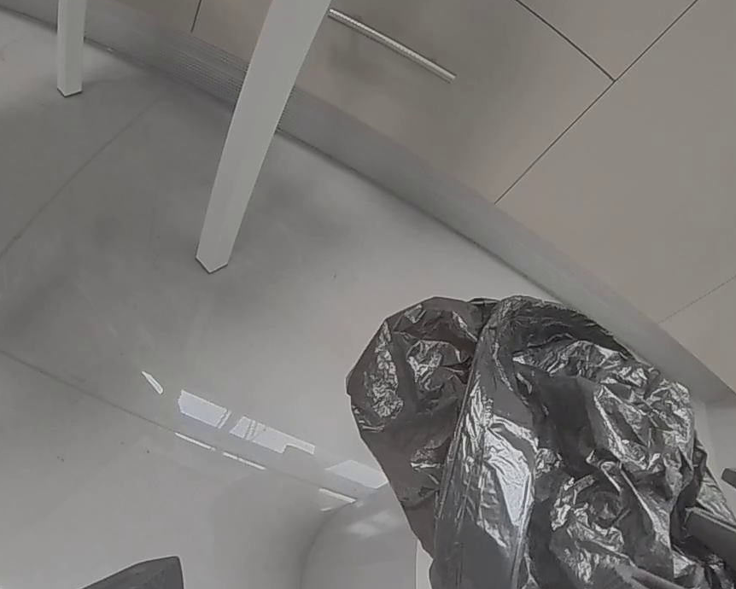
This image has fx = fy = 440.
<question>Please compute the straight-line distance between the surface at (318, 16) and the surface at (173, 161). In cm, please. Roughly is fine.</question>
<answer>Somewhere around 33 centimetres.</answer>
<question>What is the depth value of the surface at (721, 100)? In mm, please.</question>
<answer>I'd say 411 millimetres.</answer>
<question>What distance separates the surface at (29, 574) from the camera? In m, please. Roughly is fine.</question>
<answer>The camera is 0.23 metres from the surface at (29, 574).</answer>
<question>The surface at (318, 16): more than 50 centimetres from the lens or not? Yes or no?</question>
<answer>no</answer>
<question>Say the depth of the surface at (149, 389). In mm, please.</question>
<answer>The depth is 363 millimetres.</answer>
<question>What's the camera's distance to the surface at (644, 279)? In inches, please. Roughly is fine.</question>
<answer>The surface at (644, 279) sits about 25 inches away.</answer>
